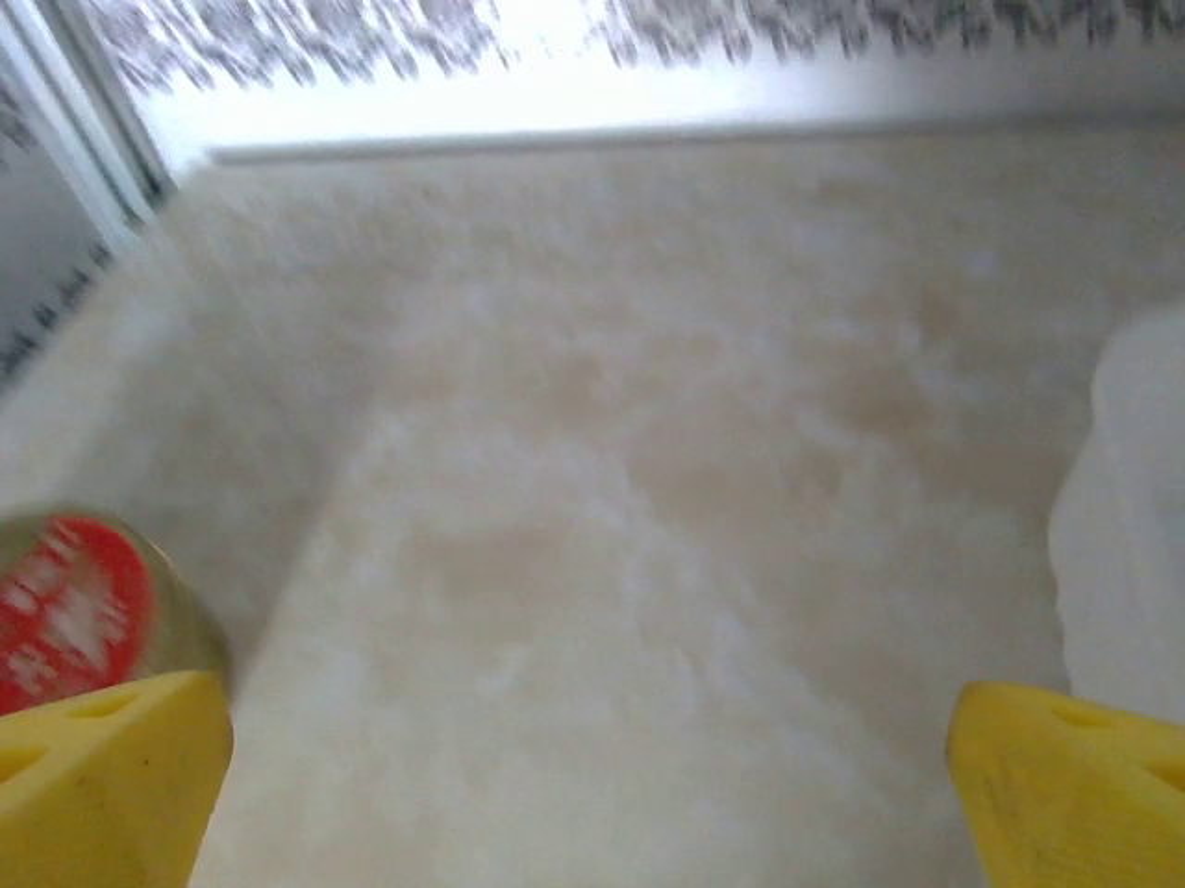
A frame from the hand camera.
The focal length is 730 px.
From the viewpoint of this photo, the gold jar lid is 0.18 metres away.
